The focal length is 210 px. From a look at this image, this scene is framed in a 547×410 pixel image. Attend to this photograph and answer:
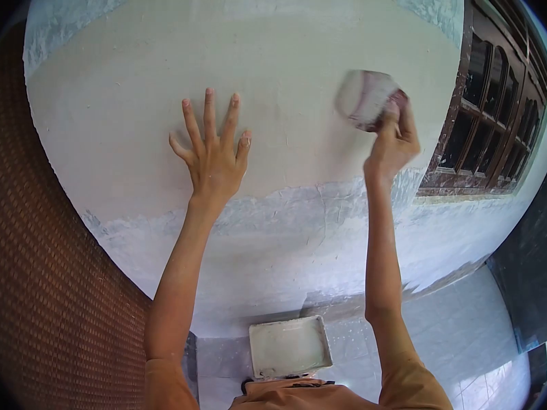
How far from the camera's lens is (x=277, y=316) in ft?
3.442

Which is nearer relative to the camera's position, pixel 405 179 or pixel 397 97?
pixel 397 97

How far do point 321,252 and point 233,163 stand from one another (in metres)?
0.410

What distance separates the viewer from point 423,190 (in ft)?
1.667

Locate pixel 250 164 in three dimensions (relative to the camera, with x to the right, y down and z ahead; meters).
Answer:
(-0.041, -0.073, 0.368)

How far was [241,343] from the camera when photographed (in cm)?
119.1

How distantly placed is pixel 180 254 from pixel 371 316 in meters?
0.331

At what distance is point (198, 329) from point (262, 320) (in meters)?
0.454

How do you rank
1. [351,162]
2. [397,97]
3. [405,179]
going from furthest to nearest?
[405,179] > [351,162] > [397,97]

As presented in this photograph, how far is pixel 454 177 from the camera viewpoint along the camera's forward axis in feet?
1.598

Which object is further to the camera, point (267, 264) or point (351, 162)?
point (267, 264)

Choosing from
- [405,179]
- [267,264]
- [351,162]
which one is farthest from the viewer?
[267,264]

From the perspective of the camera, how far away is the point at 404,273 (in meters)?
0.849

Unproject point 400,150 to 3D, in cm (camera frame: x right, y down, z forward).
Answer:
(17.0, -7.5, 23.9)

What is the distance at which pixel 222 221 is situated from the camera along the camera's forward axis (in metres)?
0.460

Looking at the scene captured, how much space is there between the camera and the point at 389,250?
0.920ft

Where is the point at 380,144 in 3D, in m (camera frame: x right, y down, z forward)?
(0.143, -0.083, 0.247)

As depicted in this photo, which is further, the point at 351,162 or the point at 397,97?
the point at 351,162

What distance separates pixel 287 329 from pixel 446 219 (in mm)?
847

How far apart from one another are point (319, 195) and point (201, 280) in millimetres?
485

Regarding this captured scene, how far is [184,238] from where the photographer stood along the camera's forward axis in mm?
267

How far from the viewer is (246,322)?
1044 mm

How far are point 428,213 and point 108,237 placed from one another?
968mm
